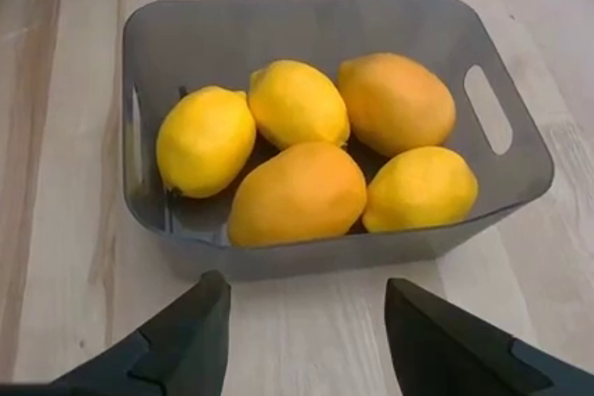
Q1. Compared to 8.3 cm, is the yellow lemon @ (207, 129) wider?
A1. no

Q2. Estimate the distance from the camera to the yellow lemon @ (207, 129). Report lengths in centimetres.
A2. 24.1

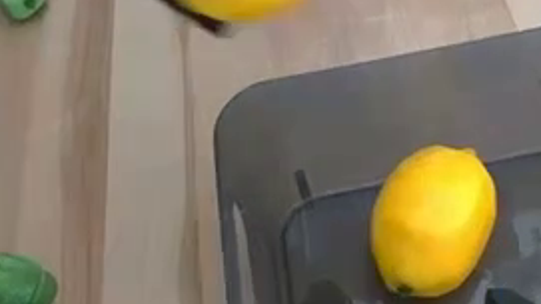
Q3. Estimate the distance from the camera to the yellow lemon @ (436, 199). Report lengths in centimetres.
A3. 25.8

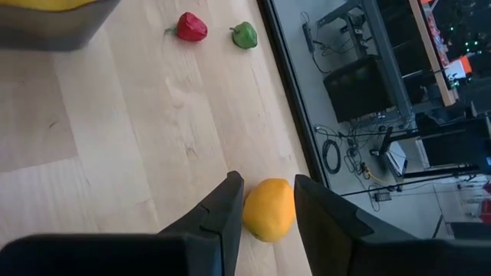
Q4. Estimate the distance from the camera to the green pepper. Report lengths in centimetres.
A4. 33.9

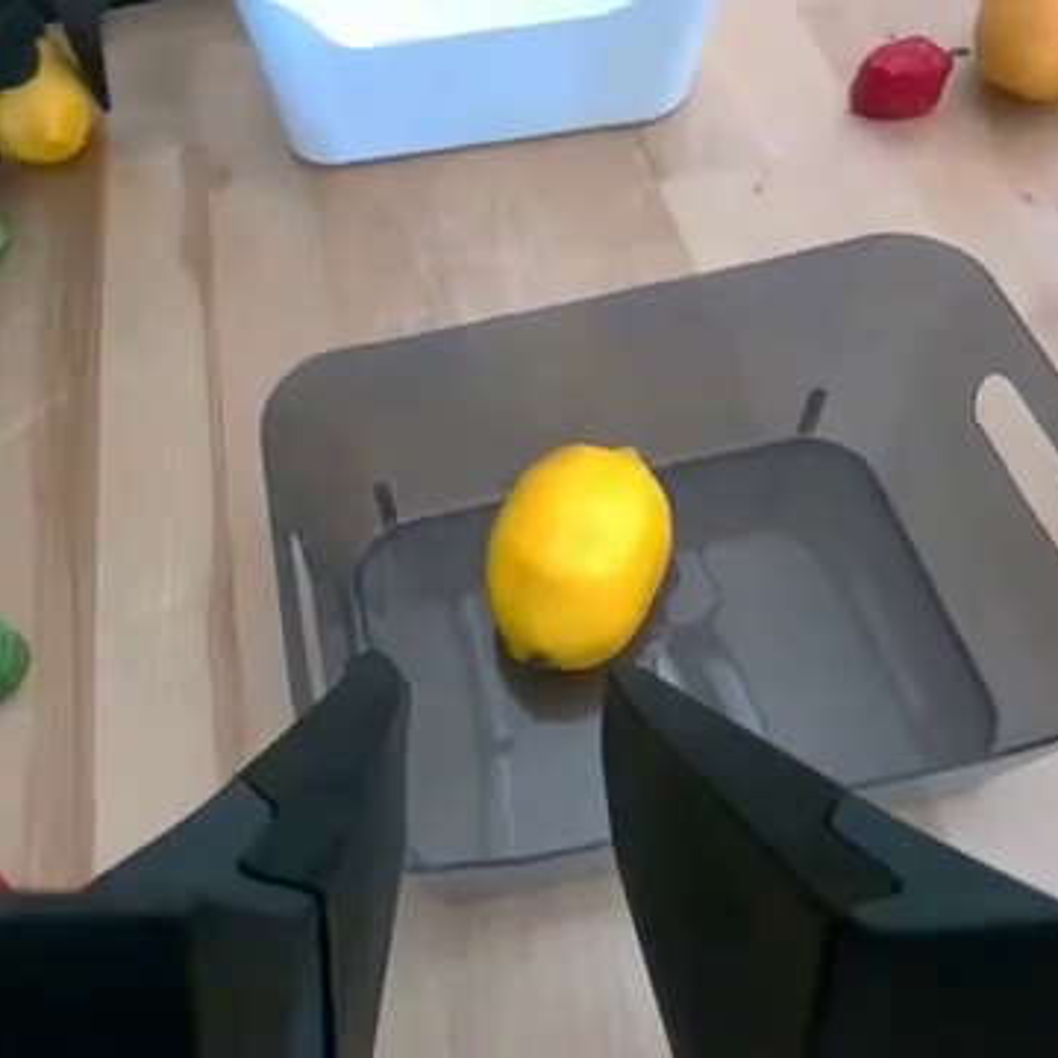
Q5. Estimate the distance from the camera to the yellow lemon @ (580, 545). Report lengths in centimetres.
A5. 25.6

